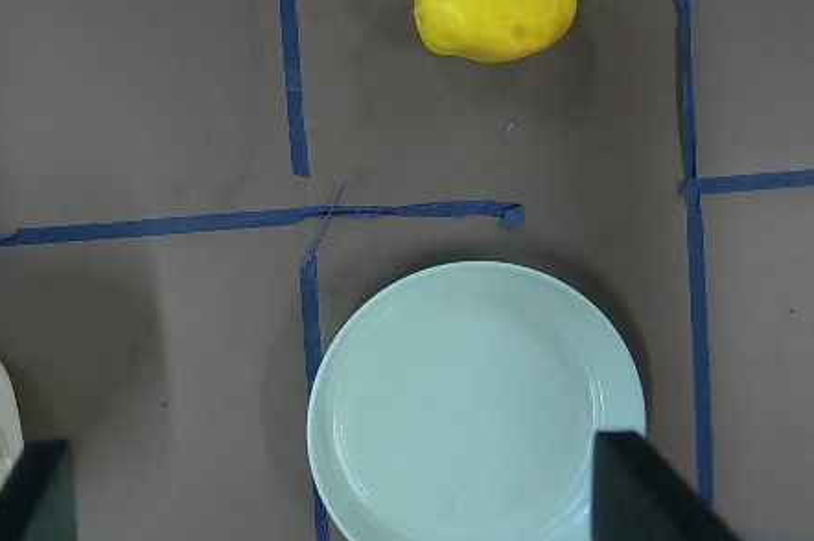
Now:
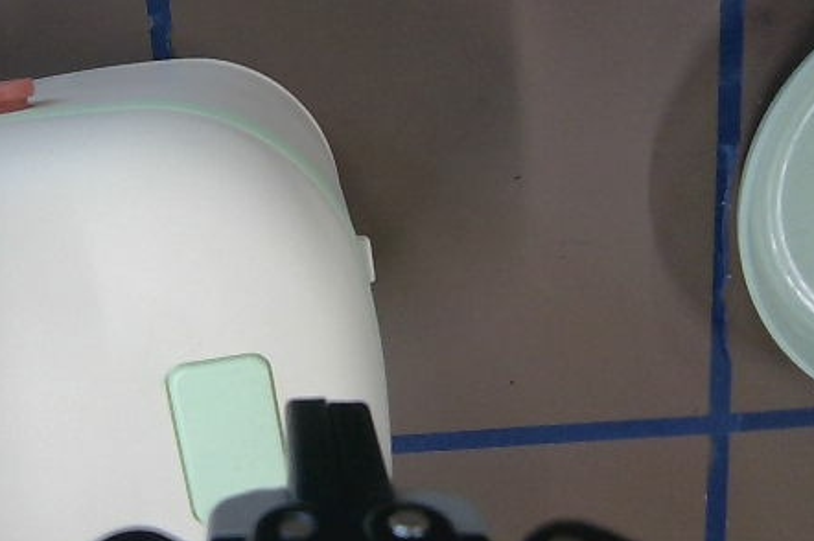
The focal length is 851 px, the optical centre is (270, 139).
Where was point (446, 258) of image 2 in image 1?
[114, 466]
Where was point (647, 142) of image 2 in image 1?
[257, 379]
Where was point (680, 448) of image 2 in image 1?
out of view
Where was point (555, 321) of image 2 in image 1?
[198, 516]
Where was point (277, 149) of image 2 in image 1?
out of view
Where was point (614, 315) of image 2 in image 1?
[242, 511]
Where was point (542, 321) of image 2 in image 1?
[188, 516]
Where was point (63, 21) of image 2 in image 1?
out of view
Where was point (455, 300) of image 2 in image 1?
[122, 499]
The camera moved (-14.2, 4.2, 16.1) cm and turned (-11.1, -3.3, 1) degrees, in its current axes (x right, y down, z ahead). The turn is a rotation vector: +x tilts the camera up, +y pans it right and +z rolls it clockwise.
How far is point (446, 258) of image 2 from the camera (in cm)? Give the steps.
Match in image 1: (114, 466)
Lens distortion: small
Corrected for the turn = (114, 466) rotated by (11.1, 3.3, -1) degrees = (175, 288)
Disparity in x = 175 − 446 = -271 px
Pixels from centre = 175 − 270 = -95 px
Depth = (focal length × move right − pixels from centre × move ahead) / disparity = (851 × (-14.2) − (-95) × 16.1) / (-271) = (-12084.2 − (-1529.5)) / (-271) = -10554.7 / (-271) = 38.9 cm
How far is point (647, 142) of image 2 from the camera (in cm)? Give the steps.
Match in image 1: (257, 379)
Lens distortion: small
Corrected for the turn = (257, 379) rotated by (11.1, 3.3, -1) degrees = (308, 208)
Disparity in x = 308 − 647 = -339 px
Pixels from centre = 308 − 270 = 38 px
Depth = (focal length × move right − pixels from centre × move ahead) / disparity = (851 × (-14.2) − 38 × 16.1) / (-339) = (-12084.2 − 611.8) / (-339) = -12696 / (-339) = 37.5 cm
